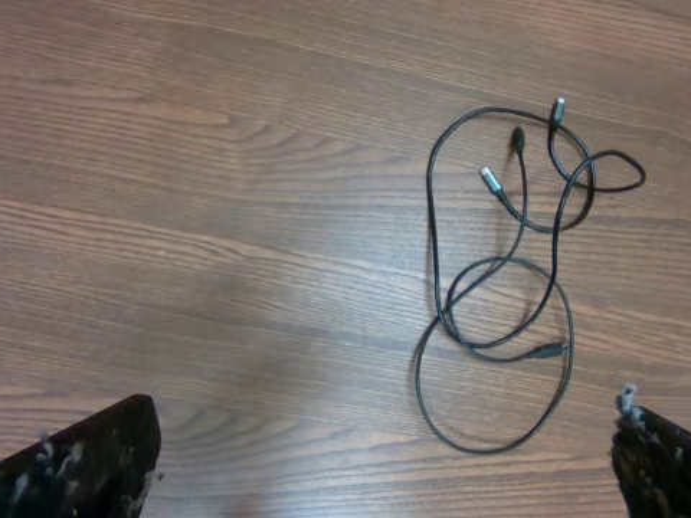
how far between point (326, 425) and point (356, 143)
A. 11.3 inches
B. 17.0 inches
C. 25.5 inches
A.
If I'm looking through this camera, how far away is point (356, 143)?
A. 19.3 inches
B. 5.8 inches
C. 10.6 inches
D. 3.2 inches
A.
what is distance of point (664, 346) to the camera
A. 10.5 inches
B. 19.6 inches
B.
I want to know how far point (326, 425) is from the camera.
A. 50.3 inches
B. 18.1 inches
C. 30.2 inches
D. 10.9 inches
B.
Give an estimate of the distance between point (233, 176) and point (664, 346).
A. 36.4 inches
B. 20.0 inches
B.
